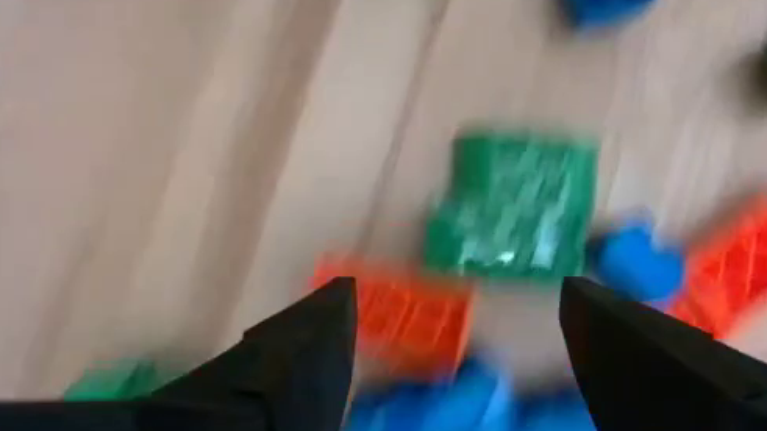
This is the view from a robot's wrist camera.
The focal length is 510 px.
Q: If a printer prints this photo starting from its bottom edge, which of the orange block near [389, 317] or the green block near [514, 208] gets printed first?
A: the orange block
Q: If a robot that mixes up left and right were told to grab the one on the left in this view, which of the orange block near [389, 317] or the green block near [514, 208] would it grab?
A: the green block
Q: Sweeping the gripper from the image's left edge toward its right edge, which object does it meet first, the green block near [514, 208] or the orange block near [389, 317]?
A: the orange block
